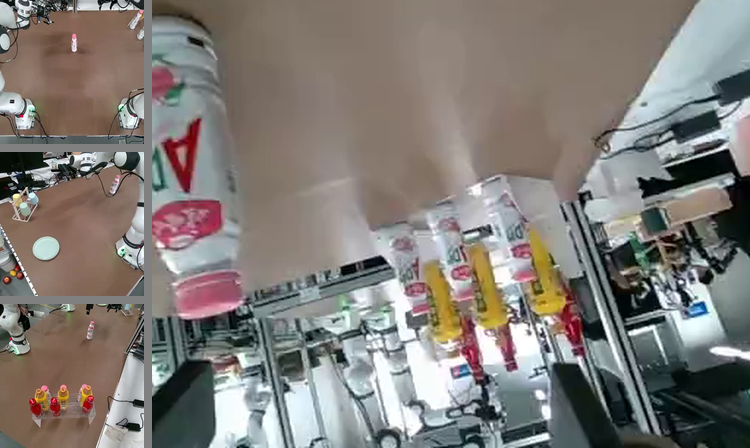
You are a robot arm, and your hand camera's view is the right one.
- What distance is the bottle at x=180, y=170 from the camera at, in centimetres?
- 34.3 cm
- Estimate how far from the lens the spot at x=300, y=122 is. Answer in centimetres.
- 59.4 cm
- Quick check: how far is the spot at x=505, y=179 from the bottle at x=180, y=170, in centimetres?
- 80.8 cm
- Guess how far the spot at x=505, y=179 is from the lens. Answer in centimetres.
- 110.2 cm
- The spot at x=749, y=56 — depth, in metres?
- 0.849 m
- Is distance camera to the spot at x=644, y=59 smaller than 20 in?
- no
